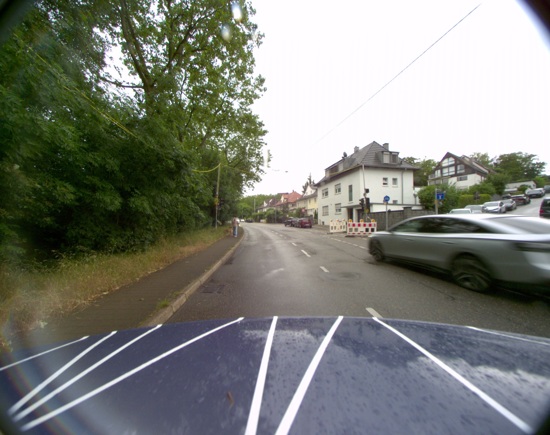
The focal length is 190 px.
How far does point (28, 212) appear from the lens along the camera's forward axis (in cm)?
380

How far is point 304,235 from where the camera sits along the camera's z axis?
17.1 m

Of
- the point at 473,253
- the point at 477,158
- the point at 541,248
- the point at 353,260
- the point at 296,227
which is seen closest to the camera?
the point at 541,248

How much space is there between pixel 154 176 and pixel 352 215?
24865mm

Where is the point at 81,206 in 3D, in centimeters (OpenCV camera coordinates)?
(-468, -32, 465)

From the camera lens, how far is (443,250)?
4.20 metres

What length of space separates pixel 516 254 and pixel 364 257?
507cm

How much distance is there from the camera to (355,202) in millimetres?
24823

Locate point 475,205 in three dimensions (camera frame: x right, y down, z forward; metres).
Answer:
(27.52, -1.99, 26.62)

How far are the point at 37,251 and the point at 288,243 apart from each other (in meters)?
10.4

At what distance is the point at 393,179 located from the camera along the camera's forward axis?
2472cm

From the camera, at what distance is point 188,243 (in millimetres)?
9145

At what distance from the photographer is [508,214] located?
75.3ft

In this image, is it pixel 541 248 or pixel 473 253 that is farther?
pixel 473 253

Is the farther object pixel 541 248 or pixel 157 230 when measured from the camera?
pixel 157 230

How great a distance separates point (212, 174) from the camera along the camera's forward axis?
55.2ft

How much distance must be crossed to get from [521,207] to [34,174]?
47603 mm

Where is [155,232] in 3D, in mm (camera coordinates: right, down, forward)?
(-4567, 486, 7308)

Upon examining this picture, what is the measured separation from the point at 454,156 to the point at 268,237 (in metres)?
60.8

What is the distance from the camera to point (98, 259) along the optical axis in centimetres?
599

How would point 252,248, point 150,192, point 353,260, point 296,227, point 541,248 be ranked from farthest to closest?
point 296,227, point 252,248, point 353,260, point 150,192, point 541,248

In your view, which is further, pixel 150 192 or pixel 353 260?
pixel 353 260

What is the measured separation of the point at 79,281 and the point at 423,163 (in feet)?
307
